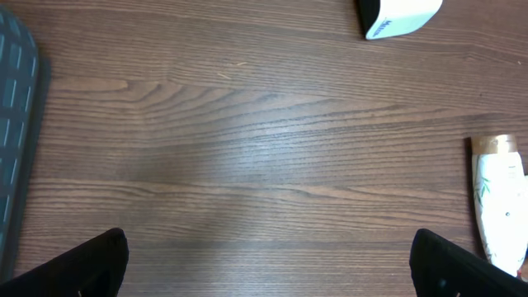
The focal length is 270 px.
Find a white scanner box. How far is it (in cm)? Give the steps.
Pixel: (399, 15)
Endpoints: (359, 20), (428, 20)
Size in the image = 428 - 359 = 69 px
Real size: about 8.9 cm
Distance = focal length * real size / size in the image = 270 * 8.9 / 69 = 34.8 cm
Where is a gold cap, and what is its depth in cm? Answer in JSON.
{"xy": [494, 144], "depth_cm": 35.7}
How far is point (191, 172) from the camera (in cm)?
33.0
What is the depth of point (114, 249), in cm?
8.7
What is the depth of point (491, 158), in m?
0.36
